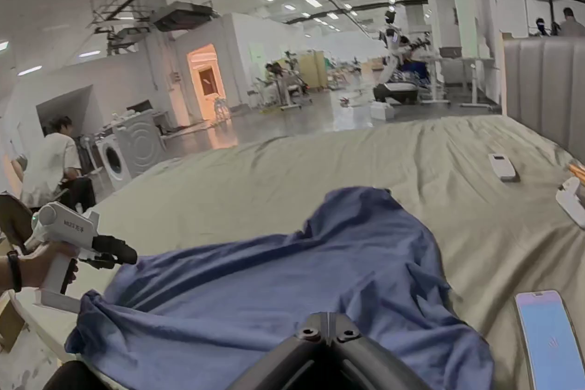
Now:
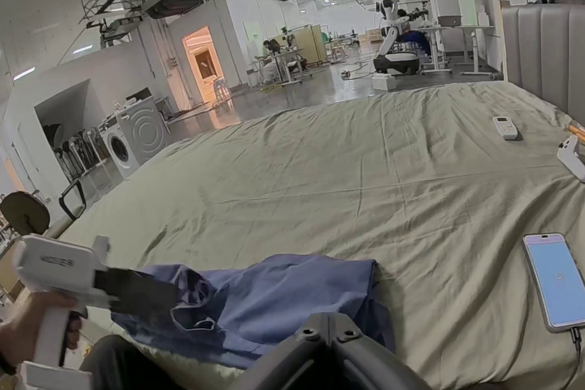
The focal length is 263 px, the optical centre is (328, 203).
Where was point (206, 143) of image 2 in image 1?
[196, 165]
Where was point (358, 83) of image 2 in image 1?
[356, 111]
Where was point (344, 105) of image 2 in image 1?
[338, 135]
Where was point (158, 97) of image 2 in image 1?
[158, 111]
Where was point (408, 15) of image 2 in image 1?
[410, 45]
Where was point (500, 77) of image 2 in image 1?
[498, 110]
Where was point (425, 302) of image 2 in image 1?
hidden
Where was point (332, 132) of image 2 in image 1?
[321, 165]
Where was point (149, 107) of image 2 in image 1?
[147, 121]
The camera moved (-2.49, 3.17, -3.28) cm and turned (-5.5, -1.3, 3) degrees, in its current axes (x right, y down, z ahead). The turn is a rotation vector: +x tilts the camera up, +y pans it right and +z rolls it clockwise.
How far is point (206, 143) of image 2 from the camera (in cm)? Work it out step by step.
In image 1: (196, 165)
Lens distortion: too large to triangulate
Depth by eye ~ 113.1 cm
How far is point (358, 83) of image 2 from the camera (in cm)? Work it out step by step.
In image 1: (356, 111)
Lens distortion: too large to triangulate
Depth by eye ~ 394.1 cm
